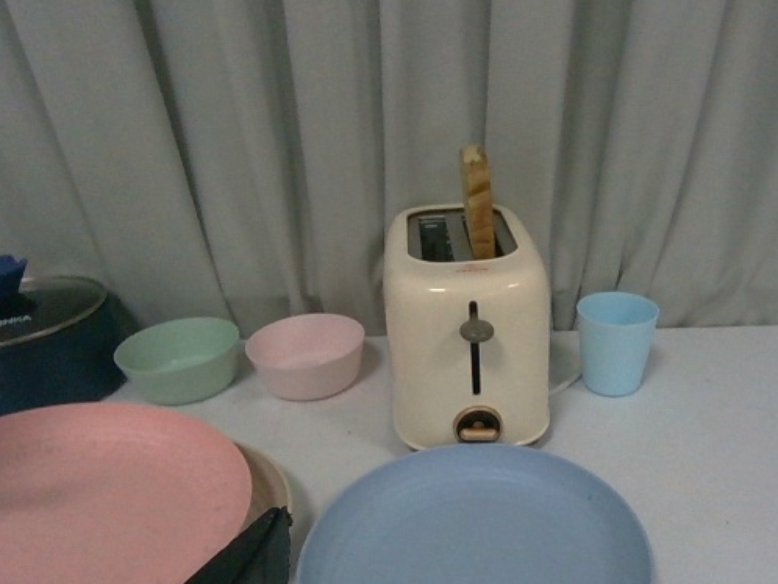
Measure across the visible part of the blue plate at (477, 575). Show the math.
True size ≈ 21.9 cm
Edge pixels: (299, 582), (650, 582)
Size in pixels = 650 - 299 = 351 px
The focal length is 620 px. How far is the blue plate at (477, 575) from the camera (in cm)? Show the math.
Distance = focal length * true size / size in pixels = 620 * 21.9 / 351 = 38.7 cm
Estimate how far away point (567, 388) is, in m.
0.62
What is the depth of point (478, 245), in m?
0.51
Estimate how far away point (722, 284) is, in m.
0.70
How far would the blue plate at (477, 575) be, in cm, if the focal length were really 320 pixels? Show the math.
Distance = focal length * true size / size in pixels = 320 * 21.9 / 351 = 20.0 cm
